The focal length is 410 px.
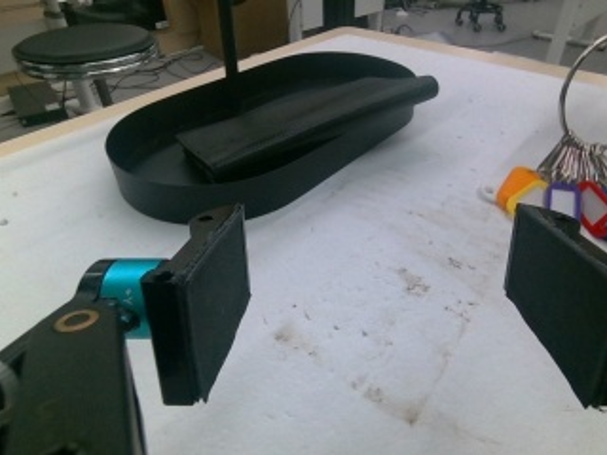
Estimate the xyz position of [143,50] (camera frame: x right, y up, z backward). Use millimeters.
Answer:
(-390, 436, -1047)

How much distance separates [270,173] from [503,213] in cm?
15.7

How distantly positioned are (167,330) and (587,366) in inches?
3.07

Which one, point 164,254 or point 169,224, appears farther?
point 169,224

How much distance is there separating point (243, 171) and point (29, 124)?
6.516ft

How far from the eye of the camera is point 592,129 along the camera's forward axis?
358mm

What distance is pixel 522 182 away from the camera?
0.889 feet

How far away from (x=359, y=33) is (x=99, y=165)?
0.482 meters

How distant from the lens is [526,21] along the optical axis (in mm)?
3031

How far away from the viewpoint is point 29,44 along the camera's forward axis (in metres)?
1.029

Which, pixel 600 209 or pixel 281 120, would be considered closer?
pixel 600 209

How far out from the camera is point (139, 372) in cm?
18.9

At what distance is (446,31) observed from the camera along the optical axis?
9.636 feet

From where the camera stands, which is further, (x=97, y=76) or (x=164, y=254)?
(x=97, y=76)

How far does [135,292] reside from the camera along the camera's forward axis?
0.082 meters

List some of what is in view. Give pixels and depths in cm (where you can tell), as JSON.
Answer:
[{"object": "ring", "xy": [564, 95]}, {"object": "tags", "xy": [592, 205], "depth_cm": 24.3}]

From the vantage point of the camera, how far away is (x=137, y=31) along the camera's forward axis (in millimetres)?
1113

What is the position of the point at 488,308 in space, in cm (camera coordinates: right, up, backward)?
(9.6, -4.2, -20.6)
